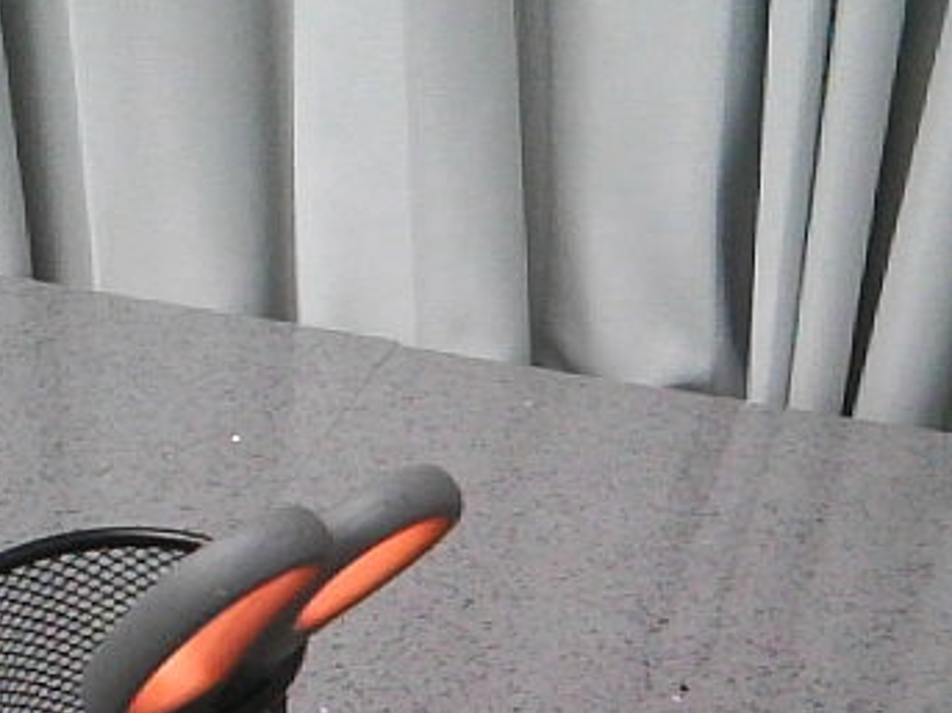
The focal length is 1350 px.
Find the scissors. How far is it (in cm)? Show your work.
Position in the image: (262, 589)
Edges: (85, 707), (441, 470)
Size in the image = √((441 − 85)² + (707 − 470)²) = 428 px
Real size ≈ 8.1 cm
Depth = focal length × real size ÷ size in the image = 1350 × 8.1 ÷ 428 = 25.5 cm
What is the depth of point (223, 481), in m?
0.582
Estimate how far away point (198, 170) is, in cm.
72.3
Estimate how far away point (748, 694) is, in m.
0.474
